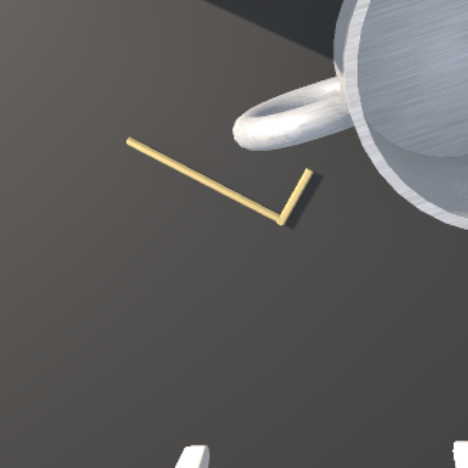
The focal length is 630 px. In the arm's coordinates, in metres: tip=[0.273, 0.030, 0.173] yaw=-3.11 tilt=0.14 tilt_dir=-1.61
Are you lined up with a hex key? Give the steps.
Hex key: at (226, 190)
Where the gripper would land: (323, 272)
Gap right in the picture: about -0.039 m
Gap up in the picture: about 0.038 m
Picture right, in the arm's axes = (cos(yaw), sin(yaw)) = (cos(-3.11), sin(-3.11)) = (-1.000, -0.032)
Picture up, in the arm's axes = (-sin(yaw), cos(yaw)) = (0.032, -1.000)
Move = gap right * picture right + gap up * picture up = -0.039 * (-1.000, -0.032) + 0.038 * (0.032, -1.000) = (0.040, -0.037) m
New position = tip + move = (0.273, 0.030) + (0.040, -0.037) = (0.313, -0.007) m
Distance to move = sqrt(0.040^2 + (-0.037)^2) = 0.054 m
Lined up (within 0.02 m)? 0.054 >= 0.02, so no
